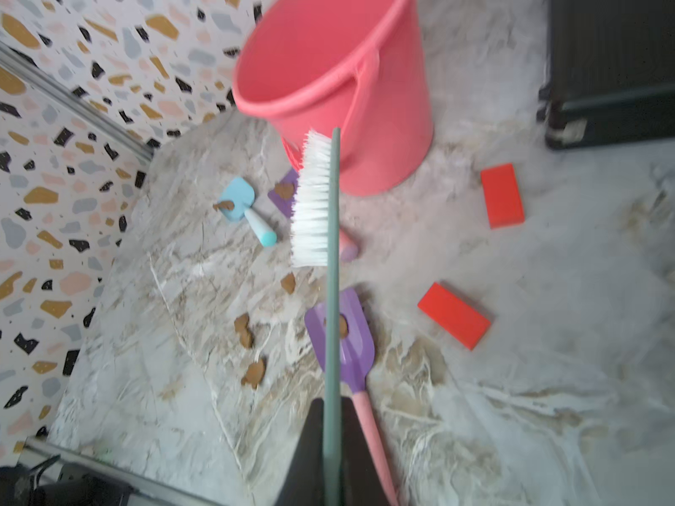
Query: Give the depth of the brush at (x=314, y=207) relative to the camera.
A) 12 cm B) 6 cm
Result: A) 12 cm
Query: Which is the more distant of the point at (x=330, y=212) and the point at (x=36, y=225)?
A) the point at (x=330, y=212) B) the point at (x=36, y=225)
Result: B) the point at (x=36, y=225)
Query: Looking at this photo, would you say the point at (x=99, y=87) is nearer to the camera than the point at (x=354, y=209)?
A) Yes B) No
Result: B) No
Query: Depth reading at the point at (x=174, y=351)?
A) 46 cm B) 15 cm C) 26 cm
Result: A) 46 cm
